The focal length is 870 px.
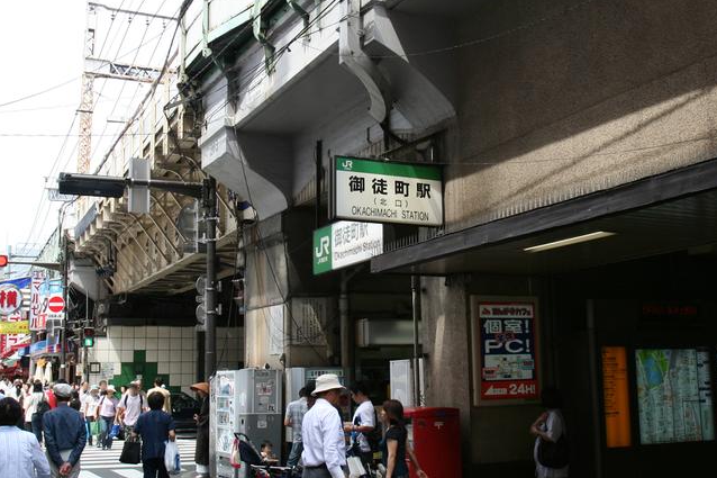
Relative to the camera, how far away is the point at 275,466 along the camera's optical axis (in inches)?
460

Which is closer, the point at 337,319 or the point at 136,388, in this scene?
the point at 337,319

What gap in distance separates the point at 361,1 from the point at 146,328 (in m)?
27.0

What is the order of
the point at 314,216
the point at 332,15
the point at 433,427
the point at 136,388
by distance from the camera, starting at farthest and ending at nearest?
the point at 136,388 > the point at 314,216 > the point at 332,15 > the point at 433,427

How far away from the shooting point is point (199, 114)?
17939mm

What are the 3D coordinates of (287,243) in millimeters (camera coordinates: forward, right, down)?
(16286, -1319, 78)

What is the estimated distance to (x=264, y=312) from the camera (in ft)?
56.7

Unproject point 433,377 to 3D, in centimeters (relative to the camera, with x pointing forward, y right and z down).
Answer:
(1169, 100, 183)

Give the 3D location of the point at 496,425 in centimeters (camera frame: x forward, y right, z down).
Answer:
(1092, 171, 231)

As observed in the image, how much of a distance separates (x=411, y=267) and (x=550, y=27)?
3218 millimetres

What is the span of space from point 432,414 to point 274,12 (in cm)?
739

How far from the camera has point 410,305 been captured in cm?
1716

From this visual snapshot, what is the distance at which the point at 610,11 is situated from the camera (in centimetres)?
891

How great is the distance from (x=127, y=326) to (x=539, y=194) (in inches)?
1124

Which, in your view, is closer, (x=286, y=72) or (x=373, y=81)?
(x=373, y=81)

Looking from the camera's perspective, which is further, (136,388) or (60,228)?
(60,228)

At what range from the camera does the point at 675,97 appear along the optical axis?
8.09m

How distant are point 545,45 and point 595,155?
5.29ft

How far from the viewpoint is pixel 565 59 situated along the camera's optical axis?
31.4 ft

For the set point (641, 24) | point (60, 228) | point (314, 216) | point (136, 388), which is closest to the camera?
point (641, 24)

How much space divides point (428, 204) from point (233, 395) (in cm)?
621

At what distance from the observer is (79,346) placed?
132 ft

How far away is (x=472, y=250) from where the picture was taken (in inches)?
353
